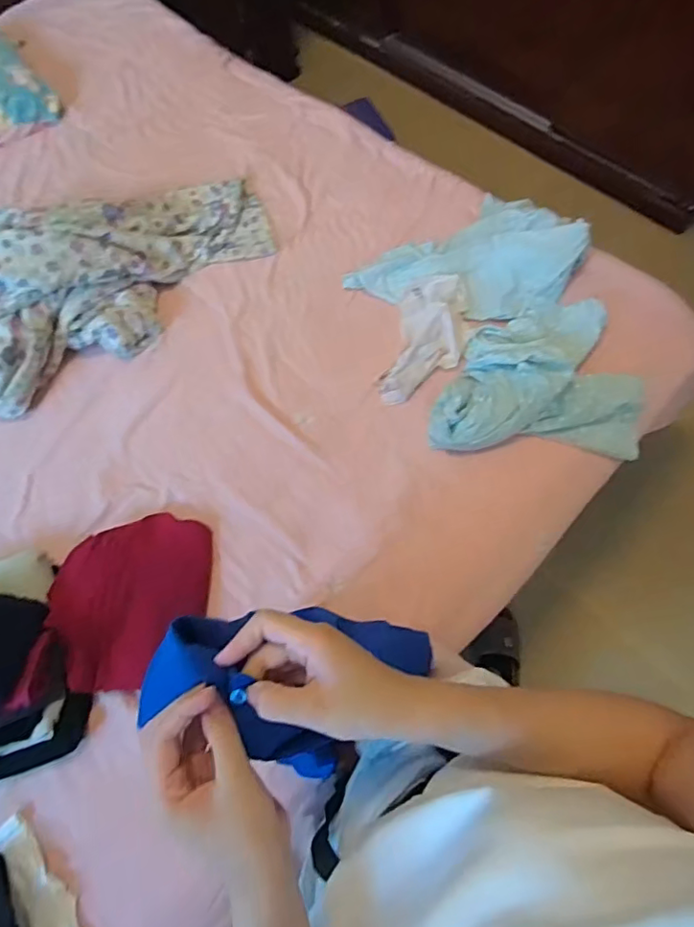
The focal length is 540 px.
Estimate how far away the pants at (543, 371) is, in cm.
98.5
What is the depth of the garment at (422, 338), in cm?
104.5
